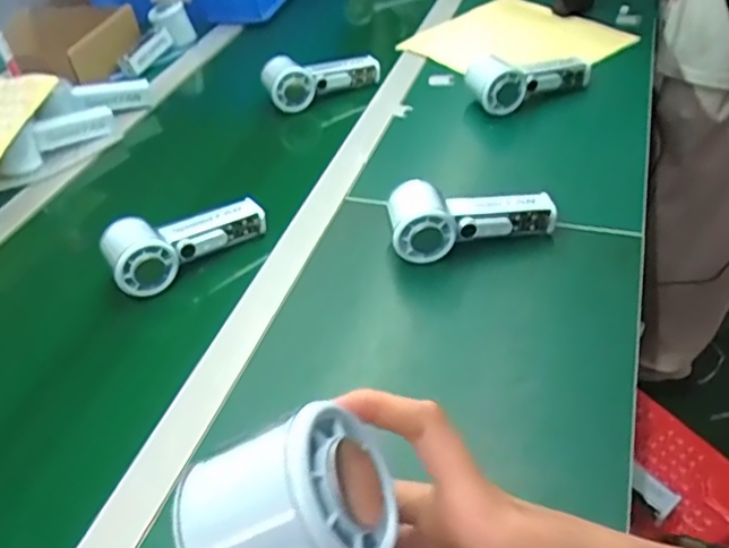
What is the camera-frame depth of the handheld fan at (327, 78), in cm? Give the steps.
Edge pixels: (260, 79), (380, 78)
Actual size across the line of sight: about 15.6 cm
Apparent size = sqrt((380 - 260)^2 + (79 - 78)^2) = 120 px
Focal length: about 680 px
Depth = focal length * actual size / apparent size = 680 * 15.6 / 120 = 88.4 cm
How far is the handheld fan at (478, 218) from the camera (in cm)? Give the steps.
Edge pixels: (391, 226), (554, 203)
Actual size across the line of sight: about 15.1 cm
Apparent size = sqrt((554 - 391)^2 + (226 - 203)^2) = 165 px
Depth = focal length * actual size / apparent size = 680 * 15.1 / 165 = 62.2 cm
